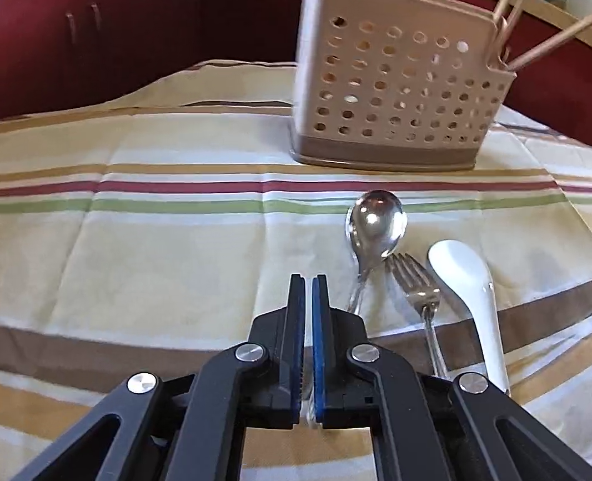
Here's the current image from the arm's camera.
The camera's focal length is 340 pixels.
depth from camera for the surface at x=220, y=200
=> Depth: 0.234m.
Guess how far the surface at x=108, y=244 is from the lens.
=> It's 0.198m away.
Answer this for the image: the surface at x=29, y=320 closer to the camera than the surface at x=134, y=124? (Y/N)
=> Y
